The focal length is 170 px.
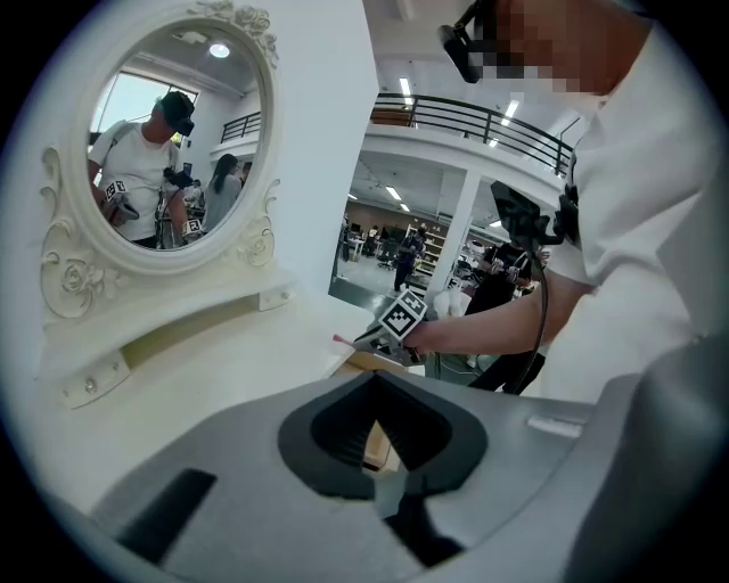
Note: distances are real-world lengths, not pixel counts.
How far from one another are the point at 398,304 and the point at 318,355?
0.25 meters

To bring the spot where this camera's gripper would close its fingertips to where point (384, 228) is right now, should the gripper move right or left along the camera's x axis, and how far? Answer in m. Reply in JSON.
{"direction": "right", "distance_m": 0.425}

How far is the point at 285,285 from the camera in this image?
0.55 metres

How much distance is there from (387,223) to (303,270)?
4.03 meters

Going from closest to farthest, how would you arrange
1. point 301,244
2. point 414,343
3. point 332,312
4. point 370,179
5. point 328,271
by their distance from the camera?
point 414,343
point 332,312
point 301,244
point 328,271
point 370,179

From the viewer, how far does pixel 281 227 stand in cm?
59.2

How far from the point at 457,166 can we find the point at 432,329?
3119mm

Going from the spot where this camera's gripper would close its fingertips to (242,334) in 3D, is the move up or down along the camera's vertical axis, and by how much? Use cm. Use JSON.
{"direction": "down", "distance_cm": 6.2}

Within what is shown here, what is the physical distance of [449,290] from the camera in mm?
2785

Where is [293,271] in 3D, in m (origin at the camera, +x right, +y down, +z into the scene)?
(-0.348, -0.091, 0.758)

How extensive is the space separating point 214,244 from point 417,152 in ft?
10.61

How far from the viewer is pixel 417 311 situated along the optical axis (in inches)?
13.37

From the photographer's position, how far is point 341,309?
68.9 centimetres

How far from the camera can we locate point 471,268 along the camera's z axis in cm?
277.2

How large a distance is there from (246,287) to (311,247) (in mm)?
457

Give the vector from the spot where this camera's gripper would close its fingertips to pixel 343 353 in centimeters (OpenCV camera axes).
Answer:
(-7.8, 12.3, 35.5)

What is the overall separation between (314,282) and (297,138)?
0.72 meters

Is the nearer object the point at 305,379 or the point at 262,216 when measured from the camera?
the point at 305,379

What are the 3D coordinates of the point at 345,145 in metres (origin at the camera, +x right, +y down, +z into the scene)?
(-0.122, -0.791, 0.762)

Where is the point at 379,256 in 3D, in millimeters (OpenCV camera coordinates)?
(318, -943, 4635)

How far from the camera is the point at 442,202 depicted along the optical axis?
12.487ft

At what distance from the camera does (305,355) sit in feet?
1.35

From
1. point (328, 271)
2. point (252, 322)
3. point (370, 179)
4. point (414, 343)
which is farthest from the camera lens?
point (370, 179)

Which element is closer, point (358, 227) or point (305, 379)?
point (305, 379)

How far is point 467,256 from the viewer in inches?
109.68

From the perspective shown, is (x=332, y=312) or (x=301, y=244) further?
(x=301, y=244)

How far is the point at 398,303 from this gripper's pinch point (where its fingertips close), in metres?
0.24
